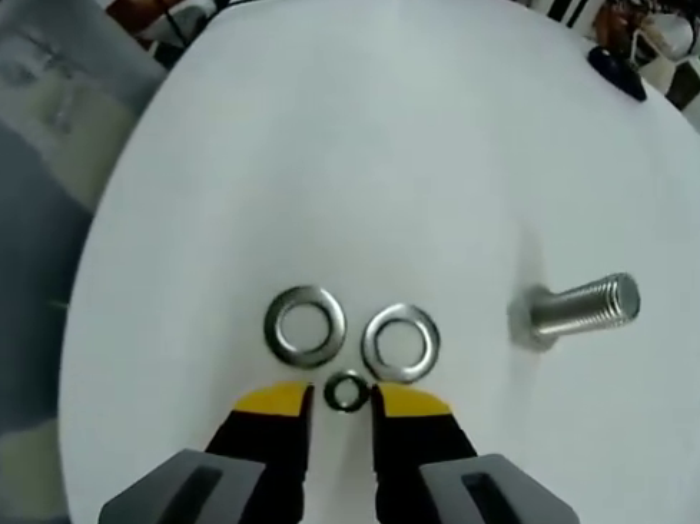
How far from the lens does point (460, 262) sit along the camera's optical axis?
139 mm

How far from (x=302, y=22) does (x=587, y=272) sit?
0.275 meters

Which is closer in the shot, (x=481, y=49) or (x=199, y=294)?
(x=199, y=294)

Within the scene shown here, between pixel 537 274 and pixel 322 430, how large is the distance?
13.1 centimetres

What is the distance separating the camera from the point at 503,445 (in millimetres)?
116

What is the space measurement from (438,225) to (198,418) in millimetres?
148

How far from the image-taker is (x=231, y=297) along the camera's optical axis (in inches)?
5.13

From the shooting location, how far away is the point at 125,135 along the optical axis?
7.02 inches

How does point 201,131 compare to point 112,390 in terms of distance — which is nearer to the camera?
point 112,390

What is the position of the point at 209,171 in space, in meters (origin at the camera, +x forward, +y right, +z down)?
(0.147, -0.076, -0.049)

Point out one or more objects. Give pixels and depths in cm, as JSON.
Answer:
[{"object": "large bolt", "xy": [574, 308], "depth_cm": 9.2}, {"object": "small washer", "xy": [348, 391], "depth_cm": 12.2}]

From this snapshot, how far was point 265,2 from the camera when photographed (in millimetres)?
201

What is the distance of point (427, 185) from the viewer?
5.88 inches

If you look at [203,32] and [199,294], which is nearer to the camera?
[199,294]

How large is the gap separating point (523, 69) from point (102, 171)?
352 mm

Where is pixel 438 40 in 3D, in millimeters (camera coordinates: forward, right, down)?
(189, 75, -176)

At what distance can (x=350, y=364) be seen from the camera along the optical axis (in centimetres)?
12.5

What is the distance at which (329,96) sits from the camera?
0.164m
